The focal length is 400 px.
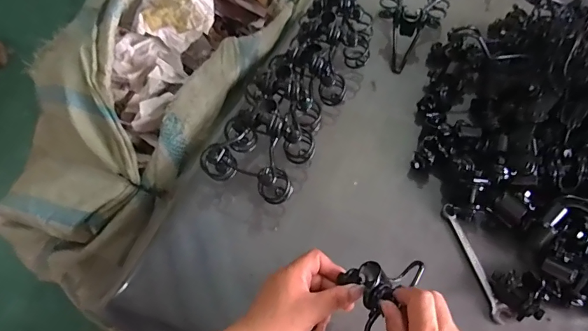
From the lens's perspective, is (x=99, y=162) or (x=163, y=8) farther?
(x=163, y=8)

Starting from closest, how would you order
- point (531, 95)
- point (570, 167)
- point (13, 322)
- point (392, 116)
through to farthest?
point (570, 167)
point (531, 95)
point (392, 116)
point (13, 322)

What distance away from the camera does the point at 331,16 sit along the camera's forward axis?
2.102 feet

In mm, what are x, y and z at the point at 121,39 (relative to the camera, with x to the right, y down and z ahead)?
(-307, -224, 764)

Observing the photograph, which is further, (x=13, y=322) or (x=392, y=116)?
(x=13, y=322)

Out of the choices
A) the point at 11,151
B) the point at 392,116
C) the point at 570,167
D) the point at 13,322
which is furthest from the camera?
the point at 11,151

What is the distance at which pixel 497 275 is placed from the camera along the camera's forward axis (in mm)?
494

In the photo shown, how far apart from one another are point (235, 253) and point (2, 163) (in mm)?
1362

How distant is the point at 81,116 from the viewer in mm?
684

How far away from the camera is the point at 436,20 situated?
0.778 meters

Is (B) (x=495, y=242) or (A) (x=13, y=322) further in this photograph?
(A) (x=13, y=322)

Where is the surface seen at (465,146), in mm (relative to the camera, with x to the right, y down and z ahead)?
(266, -30, 609)

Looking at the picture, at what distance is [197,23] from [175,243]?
432mm

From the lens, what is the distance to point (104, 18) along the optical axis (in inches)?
28.16

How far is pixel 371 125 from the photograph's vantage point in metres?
0.654

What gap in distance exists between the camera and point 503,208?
51.4 cm

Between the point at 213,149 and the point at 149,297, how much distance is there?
0.200m

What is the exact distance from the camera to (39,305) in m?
1.263

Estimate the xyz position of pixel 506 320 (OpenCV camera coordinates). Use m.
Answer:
(0.265, 0.192, 0.476)

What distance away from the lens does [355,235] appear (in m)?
0.534

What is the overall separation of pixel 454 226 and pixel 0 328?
1.329 meters

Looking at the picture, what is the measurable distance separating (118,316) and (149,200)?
21.4 centimetres

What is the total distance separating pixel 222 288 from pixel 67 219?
0.316 metres
